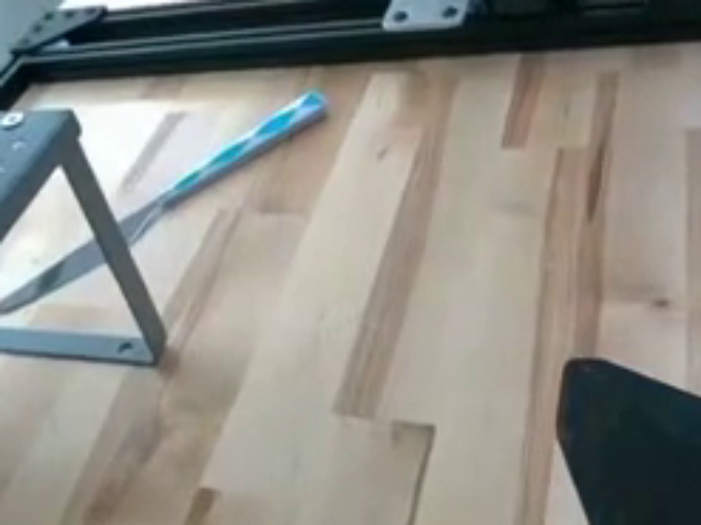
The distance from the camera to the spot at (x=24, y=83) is 25.9 inches.
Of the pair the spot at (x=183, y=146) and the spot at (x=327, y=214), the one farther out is the spot at (x=183, y=146).
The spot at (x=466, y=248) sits 17.7 inches from the camera.
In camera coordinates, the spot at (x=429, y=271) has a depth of 17.4 inches.
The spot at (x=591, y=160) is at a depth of 18.8 inches.
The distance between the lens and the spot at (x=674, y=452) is 3.7 inches.
